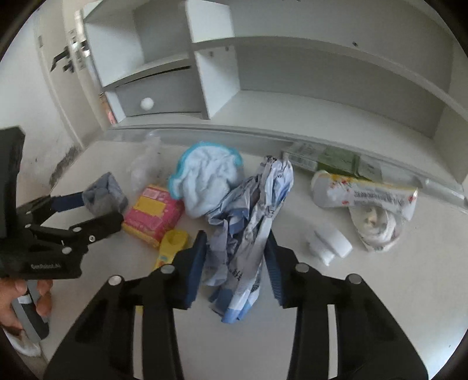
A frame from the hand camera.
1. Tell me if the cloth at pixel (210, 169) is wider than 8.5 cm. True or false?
false
